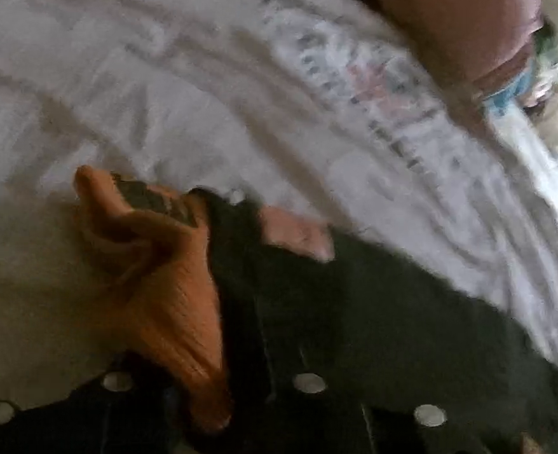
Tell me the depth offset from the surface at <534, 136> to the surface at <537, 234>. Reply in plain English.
Something like -28.5 inches.
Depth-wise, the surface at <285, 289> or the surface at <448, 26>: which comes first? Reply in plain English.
Going with the surface at <285, 289>.
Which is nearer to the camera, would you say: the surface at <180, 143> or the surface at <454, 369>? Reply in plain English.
Closer: the surface at <180, 143>
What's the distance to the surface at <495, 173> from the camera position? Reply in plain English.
The camera is 20.0 inches from the surface at <495, 173>.
